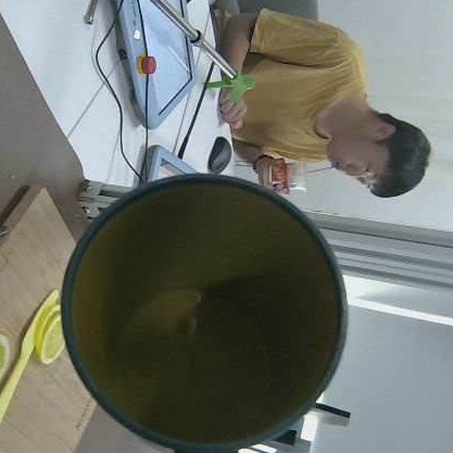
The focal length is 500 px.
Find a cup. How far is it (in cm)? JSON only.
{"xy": [205, 303], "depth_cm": 20.7}
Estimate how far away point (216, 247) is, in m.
0.180
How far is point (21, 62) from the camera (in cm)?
47.6
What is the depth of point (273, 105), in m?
1.562
